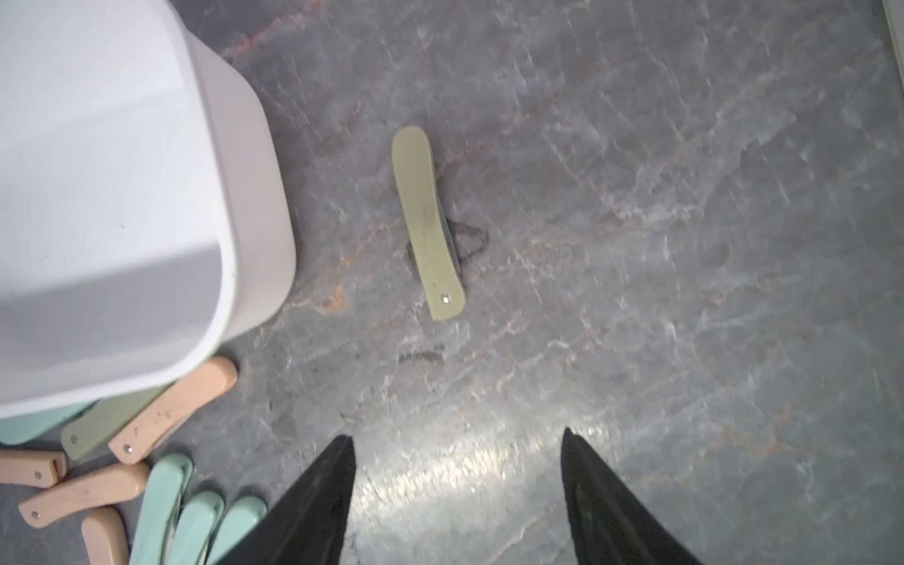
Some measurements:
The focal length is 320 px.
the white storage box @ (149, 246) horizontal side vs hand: left
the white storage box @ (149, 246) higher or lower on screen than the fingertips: higher
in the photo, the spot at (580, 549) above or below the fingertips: below
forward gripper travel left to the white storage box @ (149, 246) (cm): 12.2
